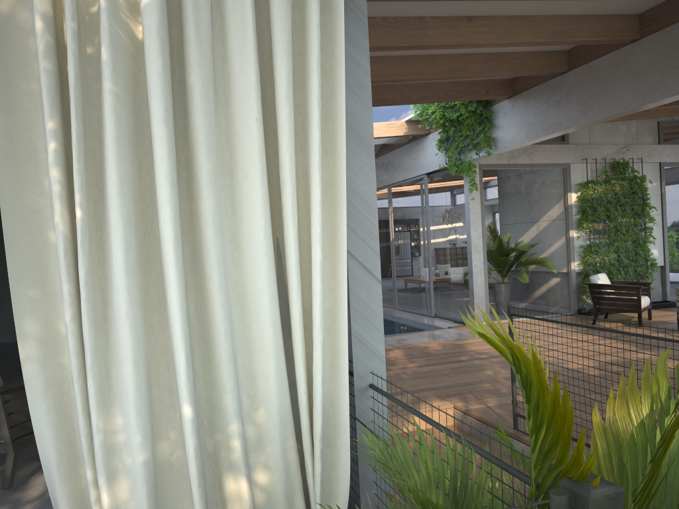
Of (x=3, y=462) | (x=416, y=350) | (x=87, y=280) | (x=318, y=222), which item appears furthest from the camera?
(x=416, y=350)

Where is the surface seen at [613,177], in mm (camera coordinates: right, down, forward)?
(4843, -1356, 10411)

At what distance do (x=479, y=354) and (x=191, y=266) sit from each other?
5.74 meters

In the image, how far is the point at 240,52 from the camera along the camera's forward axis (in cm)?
203

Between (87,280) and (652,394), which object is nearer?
(652,394)

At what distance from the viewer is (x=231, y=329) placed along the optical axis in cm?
203

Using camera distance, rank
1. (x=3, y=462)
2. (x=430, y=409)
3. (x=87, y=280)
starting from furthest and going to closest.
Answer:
(x=430, y=409) > (x=3, y=462) > (x=87, y=280)

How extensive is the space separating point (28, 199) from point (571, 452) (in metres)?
1.96

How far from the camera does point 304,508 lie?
2172 mm

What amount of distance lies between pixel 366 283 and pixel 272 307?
1.43ft

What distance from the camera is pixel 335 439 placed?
221 cm

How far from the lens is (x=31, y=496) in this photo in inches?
143

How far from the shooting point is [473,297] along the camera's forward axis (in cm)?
969

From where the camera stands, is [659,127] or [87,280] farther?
[659,127]

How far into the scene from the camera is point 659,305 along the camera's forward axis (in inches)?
412

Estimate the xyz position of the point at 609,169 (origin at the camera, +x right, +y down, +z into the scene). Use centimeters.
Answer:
(481, -151, 1047)

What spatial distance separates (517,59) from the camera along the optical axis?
7.02m

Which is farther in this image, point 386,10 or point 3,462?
point 386,10

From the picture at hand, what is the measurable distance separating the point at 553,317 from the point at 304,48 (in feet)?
29.7

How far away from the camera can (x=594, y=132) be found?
10.4 metres

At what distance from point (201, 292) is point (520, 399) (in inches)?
152

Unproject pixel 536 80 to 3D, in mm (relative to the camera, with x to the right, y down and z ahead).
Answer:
(2626, -2325, 7854)

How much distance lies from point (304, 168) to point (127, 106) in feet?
2.11
